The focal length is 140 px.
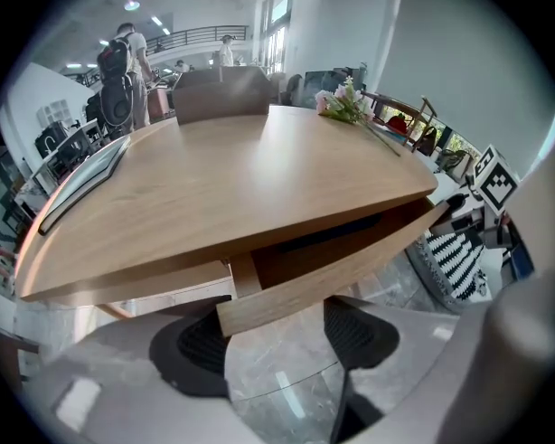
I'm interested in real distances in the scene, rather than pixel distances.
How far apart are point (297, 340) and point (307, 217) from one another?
0.461 meters

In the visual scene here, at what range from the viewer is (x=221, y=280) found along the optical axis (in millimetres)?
442

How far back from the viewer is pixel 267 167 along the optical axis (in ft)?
0.316

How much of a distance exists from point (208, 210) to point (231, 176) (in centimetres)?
3.2

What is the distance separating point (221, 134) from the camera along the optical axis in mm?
148

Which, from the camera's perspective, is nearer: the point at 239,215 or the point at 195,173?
the point at 239,215

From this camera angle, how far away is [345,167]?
0.361 feet

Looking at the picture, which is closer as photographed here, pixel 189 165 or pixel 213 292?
pixel 189 165

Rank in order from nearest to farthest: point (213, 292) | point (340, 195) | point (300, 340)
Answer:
point (340, 195), point (300, 340), point (213, 292)

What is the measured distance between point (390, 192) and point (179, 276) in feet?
0.720

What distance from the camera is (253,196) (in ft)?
0.245

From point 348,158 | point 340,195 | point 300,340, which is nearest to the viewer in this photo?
point 340,195

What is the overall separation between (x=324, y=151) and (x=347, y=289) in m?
0.511

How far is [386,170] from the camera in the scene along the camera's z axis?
0.407ft

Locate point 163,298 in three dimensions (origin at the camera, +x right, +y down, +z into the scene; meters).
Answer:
(-0.419, 0.277, 0.367)

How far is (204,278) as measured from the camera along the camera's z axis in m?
0.147

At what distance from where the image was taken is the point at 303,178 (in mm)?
91

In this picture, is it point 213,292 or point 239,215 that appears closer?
point 239,215

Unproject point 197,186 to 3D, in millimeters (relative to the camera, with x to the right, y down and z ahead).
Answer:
(-51, -23, 78)

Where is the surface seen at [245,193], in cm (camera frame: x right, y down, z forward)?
(-1.8, -1.6, 7.6)

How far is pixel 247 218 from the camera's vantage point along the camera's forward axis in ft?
0.211

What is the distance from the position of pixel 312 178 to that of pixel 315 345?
1.603 feet
